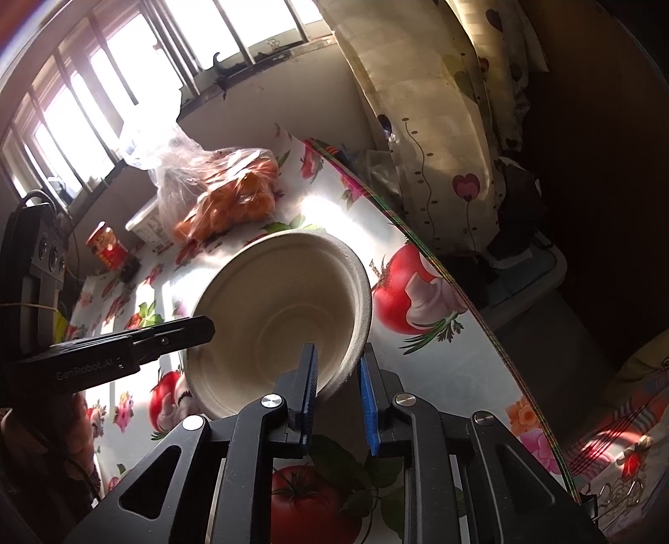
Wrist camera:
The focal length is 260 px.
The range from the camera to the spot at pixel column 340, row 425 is 13.7 centimetres.
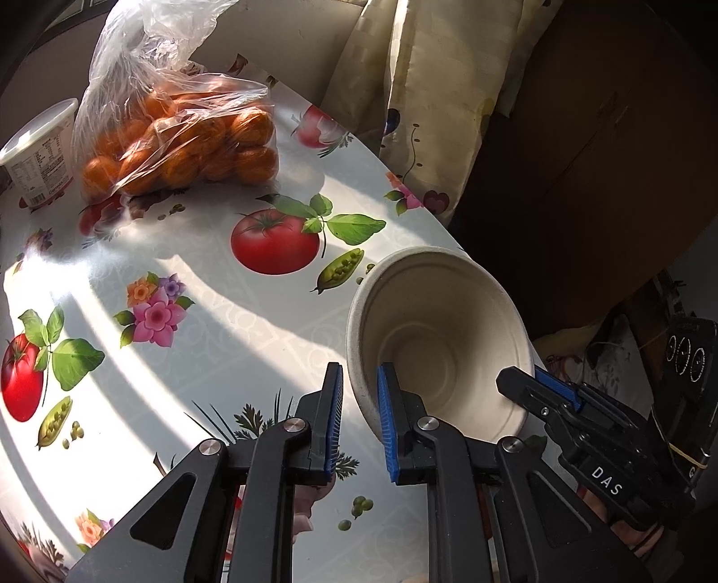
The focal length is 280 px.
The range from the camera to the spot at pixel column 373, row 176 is 24.9 centimetres.
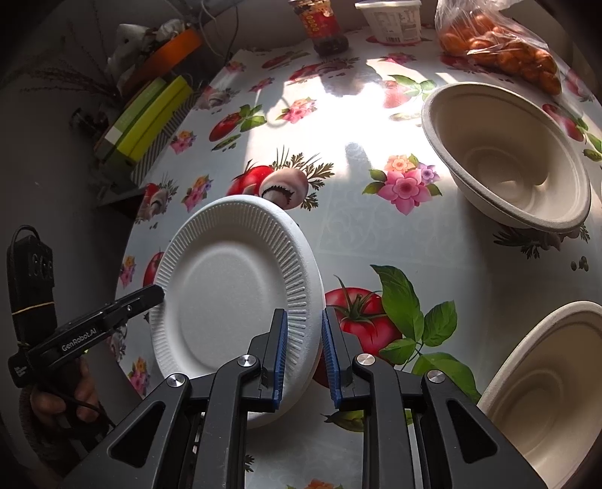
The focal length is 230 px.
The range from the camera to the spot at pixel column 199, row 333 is 17.9 centimetres.
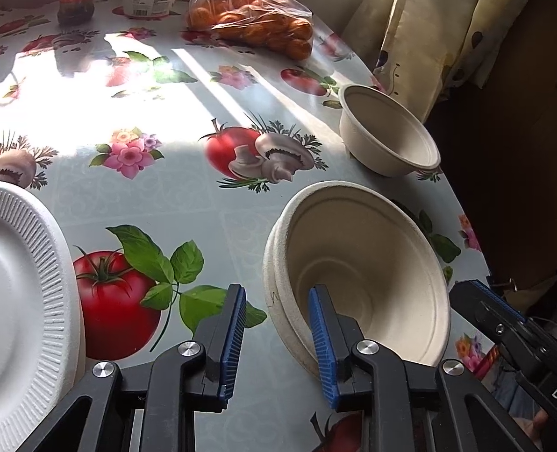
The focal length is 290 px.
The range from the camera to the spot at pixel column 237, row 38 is 36.3 centimetres.
